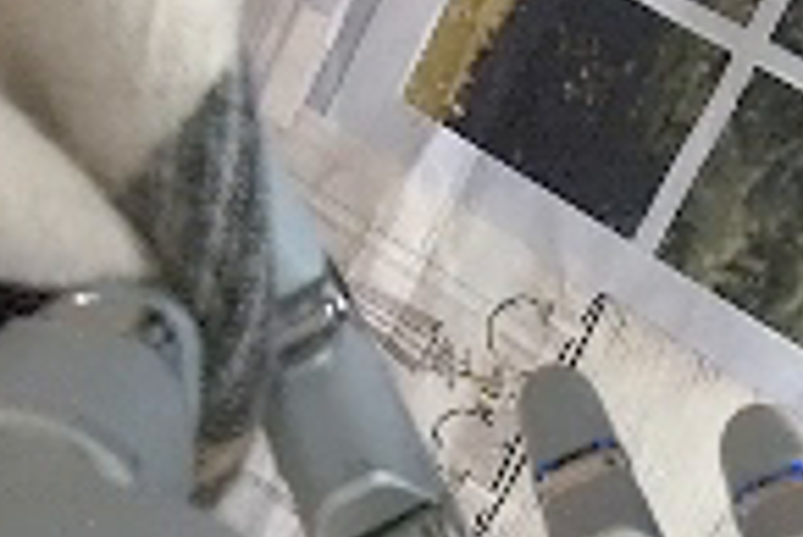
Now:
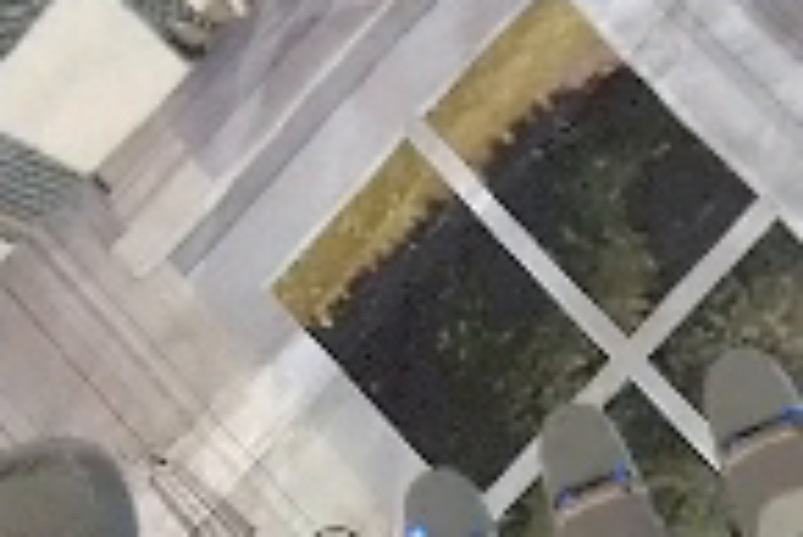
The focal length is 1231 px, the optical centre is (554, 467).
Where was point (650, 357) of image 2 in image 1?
[773, 37]
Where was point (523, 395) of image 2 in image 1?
[657, 117]
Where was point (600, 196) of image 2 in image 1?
out of view
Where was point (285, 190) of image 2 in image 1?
[394, 2]
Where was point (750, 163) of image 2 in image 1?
out of view
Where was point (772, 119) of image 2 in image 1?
out of view
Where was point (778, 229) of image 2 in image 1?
out of view
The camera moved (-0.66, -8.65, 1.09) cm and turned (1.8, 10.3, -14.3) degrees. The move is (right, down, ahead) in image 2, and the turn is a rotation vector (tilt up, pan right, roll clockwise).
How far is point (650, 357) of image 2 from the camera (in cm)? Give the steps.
Same point in image 1: (773, 37)
Lens distortion: small, but non-square pixels can throw off triangulation
Depth by eye ≈ 49.9 cm
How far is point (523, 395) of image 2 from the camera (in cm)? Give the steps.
Same point in image 1: (657, 117)
Lens distortion: small, but non-square pixels can throw off triangulation
Depth by eye ≈ 50.1 cm
